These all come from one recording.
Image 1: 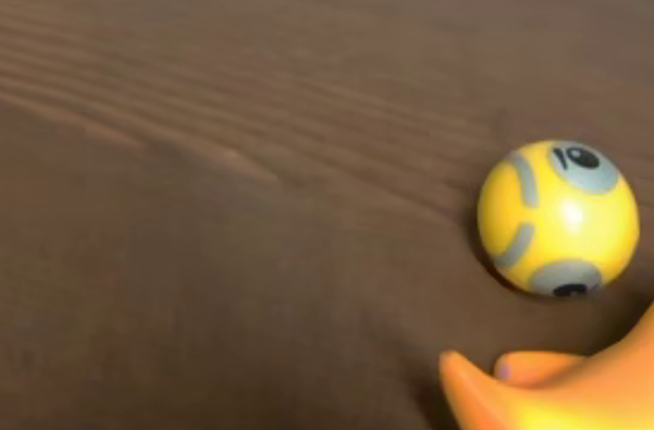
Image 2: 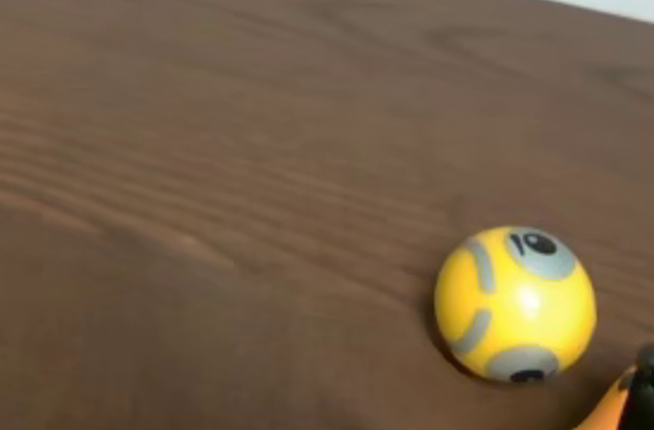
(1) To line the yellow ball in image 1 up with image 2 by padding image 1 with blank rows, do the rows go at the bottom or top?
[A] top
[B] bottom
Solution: [A] top
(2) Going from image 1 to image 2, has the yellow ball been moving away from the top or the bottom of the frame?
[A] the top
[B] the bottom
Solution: [A] the top
